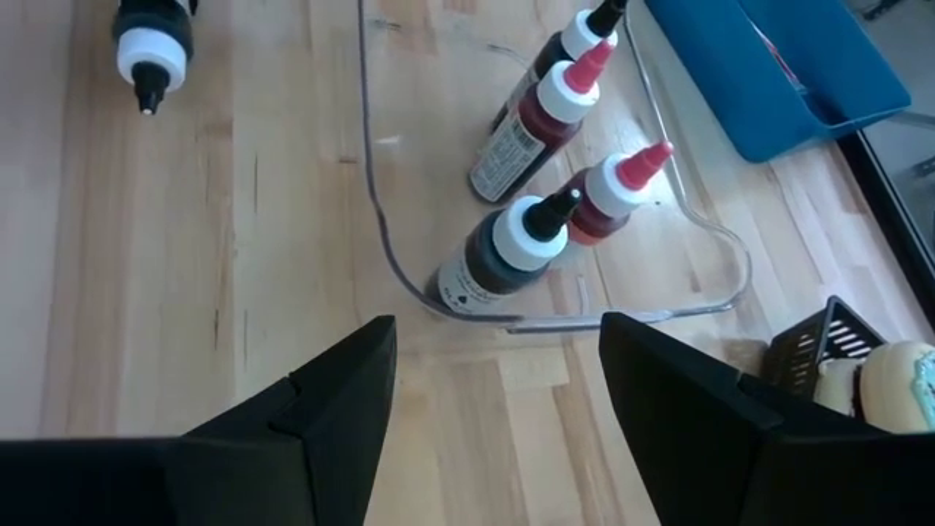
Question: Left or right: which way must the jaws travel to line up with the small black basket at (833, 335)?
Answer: right

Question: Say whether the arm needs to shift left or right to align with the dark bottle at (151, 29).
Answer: left

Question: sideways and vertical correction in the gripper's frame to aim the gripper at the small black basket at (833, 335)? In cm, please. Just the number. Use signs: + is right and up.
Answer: (23.1, -10.0)

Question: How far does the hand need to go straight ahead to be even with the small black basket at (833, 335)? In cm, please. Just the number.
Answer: 17.6

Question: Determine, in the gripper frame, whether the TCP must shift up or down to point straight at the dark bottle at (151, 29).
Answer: up

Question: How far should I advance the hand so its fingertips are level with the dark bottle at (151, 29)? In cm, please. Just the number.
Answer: 15.3

